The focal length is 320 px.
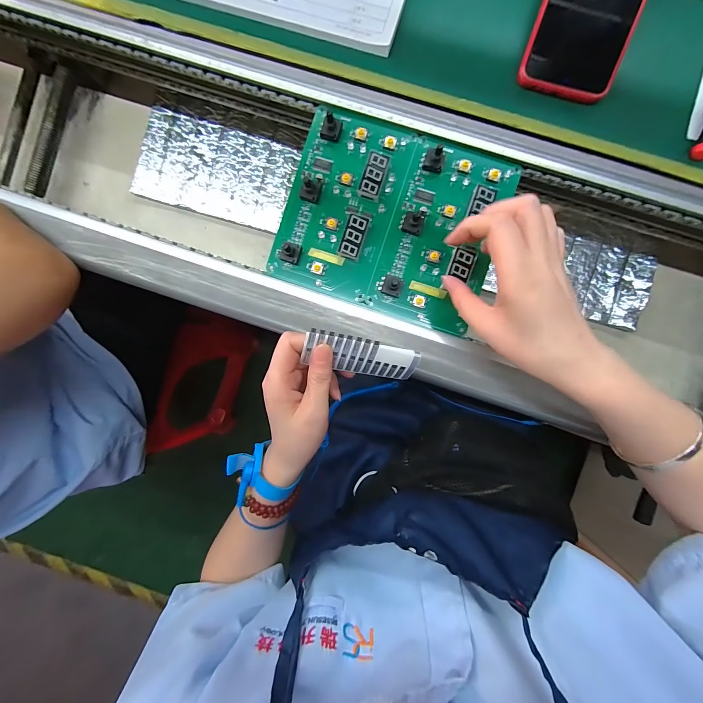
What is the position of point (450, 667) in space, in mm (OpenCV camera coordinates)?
(61, 192, 197)

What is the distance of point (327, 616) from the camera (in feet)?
0.742

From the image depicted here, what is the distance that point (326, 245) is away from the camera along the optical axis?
306mm

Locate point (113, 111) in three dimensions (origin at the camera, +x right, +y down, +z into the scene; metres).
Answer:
(-0.307, -0.309, 0.415)

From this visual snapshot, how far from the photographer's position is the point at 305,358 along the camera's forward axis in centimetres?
24.9

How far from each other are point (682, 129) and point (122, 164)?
614 mm

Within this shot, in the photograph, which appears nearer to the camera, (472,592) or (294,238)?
(472,592)

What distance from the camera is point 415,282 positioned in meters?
0.305

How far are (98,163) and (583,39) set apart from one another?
548 millimetres

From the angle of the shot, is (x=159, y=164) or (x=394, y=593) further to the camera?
(x=159, y=164)

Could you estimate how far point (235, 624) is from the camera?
0.234 metres

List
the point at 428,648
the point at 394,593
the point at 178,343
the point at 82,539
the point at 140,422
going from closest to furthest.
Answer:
the point at 428,648, the point at 394,593, the point at 140,422, the point at 178,343, the point at 82,539

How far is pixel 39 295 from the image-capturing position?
267 millimetres

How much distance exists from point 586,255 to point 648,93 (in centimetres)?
15.6

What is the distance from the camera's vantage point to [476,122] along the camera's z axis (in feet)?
0.944

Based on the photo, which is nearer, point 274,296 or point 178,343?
point 274,296

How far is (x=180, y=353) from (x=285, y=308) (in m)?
0.418

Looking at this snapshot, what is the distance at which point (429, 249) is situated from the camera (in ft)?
0.990

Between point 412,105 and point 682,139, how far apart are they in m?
0.239

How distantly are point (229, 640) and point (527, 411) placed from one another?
0.294 metres

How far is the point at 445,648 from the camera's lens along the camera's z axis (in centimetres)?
20.6

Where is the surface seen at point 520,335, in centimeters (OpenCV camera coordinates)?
(11.2, -1.0, 21.3)

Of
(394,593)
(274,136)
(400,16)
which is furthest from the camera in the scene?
(274,136)
